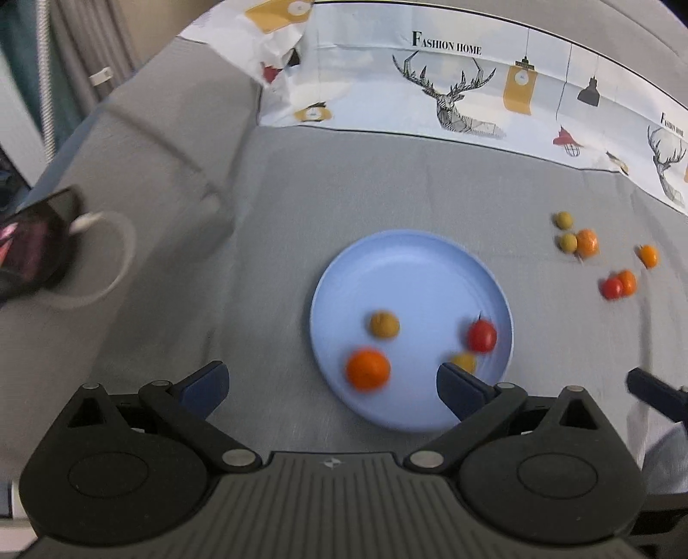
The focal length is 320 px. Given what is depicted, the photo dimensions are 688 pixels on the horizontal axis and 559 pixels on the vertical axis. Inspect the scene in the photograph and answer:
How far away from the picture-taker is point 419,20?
38.2 centimetres

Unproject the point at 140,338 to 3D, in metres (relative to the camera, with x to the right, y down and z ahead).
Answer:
(-0.140, 0.036, 0.198)

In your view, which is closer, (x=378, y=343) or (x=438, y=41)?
(x=378, y=343)

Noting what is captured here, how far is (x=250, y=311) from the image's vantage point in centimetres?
31.2

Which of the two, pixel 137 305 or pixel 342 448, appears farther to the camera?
pixel 342 448

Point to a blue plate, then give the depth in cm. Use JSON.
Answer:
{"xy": [409, 267], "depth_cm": 32.4}

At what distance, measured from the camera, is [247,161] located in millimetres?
378

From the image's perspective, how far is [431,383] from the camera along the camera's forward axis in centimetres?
27.4

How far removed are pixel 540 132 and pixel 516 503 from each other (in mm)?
634

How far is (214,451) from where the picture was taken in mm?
61

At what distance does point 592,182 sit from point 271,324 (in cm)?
56.6

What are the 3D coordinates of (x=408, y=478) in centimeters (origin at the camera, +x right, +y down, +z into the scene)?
(1.4, 3.8, 5.4)

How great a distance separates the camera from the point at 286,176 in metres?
0.397

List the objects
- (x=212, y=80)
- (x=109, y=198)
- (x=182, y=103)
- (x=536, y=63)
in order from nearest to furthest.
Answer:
(x=109, y=198)
(x=182, y=103)
(x=212, y=80)
(x=536, y=63)

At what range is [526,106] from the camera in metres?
0.465

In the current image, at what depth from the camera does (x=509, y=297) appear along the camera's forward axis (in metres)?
0.320

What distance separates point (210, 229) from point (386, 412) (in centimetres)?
23.2

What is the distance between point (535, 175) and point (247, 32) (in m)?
0.485

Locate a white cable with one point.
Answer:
[131,244]

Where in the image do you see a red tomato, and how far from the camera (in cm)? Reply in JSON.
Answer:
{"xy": [482, 336], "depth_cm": 27.4}

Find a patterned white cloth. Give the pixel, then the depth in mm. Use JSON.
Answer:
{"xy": [452, 86], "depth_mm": 477}
